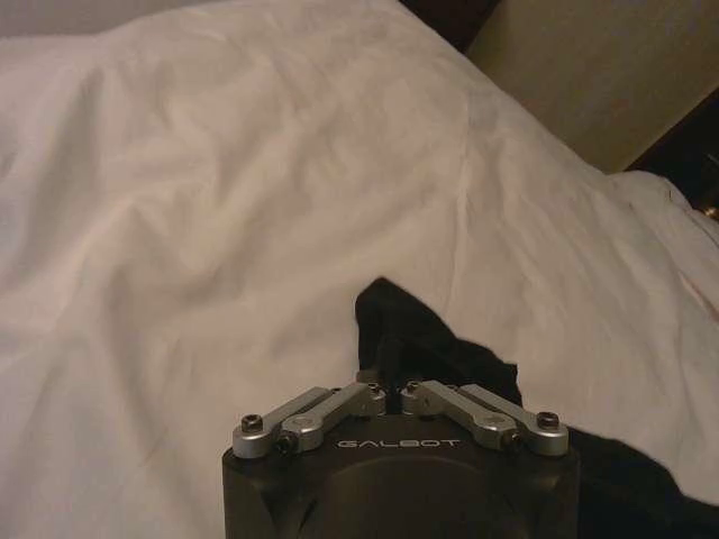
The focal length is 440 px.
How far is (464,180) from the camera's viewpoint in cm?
57.8

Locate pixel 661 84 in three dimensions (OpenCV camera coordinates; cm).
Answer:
(194.7, -122.9, 284.6)

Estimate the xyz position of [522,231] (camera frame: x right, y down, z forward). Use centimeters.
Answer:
(21.6, -5.6, 59.0)

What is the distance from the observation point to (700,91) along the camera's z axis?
283.4 centimetres

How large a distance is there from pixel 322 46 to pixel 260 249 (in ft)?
1.578

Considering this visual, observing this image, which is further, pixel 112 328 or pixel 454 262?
pixel 454 262

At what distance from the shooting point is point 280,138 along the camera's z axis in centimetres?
39.7

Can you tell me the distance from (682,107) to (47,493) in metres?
3.737

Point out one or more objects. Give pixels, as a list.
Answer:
- black clothes [472, 364]

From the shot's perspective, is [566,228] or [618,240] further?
[618,240]

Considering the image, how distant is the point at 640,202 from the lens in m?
1.292

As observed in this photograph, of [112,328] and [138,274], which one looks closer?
[112,328]

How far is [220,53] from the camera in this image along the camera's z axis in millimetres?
447

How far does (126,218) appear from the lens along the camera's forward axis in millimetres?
246

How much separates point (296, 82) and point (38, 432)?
442 mm

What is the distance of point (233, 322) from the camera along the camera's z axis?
0.233 m

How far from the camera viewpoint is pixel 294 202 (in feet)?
1.148

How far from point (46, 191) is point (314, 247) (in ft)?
0.537
